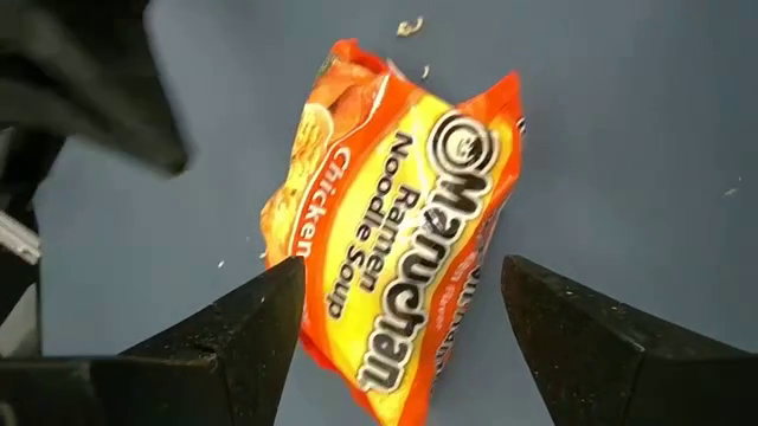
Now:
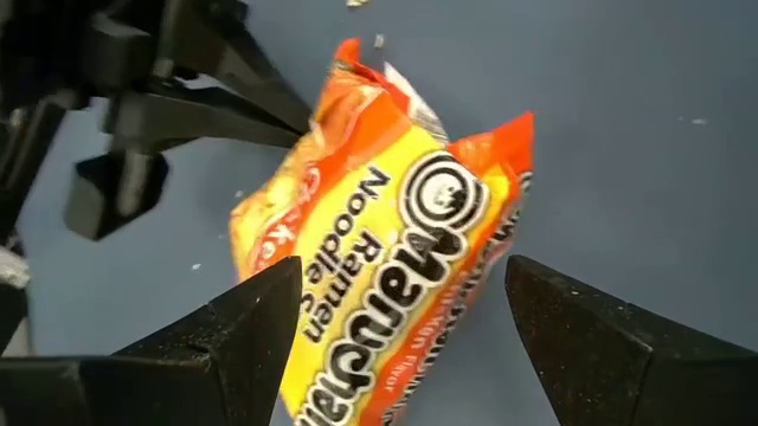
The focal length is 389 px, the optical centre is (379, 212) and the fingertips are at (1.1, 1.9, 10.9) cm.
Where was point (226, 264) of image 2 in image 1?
[251, 259]
